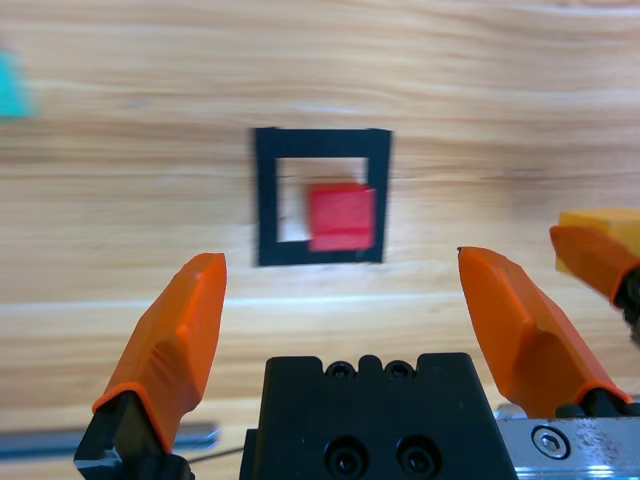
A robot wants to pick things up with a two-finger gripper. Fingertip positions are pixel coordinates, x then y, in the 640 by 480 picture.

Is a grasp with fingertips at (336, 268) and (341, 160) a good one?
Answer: Yes

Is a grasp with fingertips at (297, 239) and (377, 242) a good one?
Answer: Yes

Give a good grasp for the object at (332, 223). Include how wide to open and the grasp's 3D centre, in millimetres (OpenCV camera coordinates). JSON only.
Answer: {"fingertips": [[295, 218], [381, 216]], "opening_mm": 64, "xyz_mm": [15, -19, 293]}

